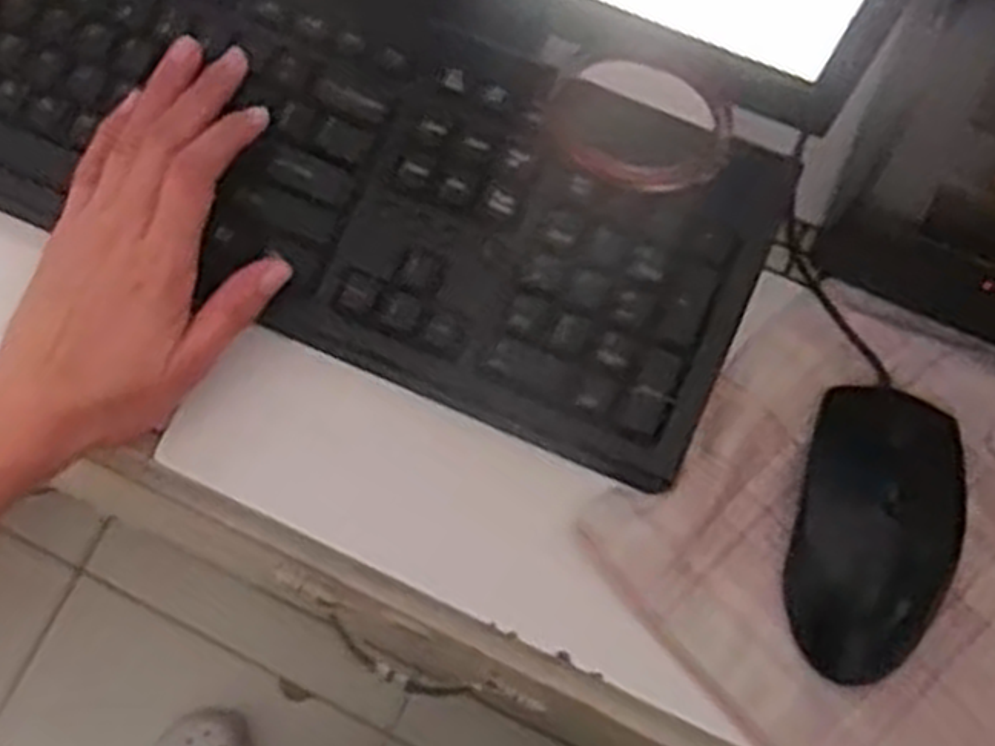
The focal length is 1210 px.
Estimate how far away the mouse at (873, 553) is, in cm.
45.3
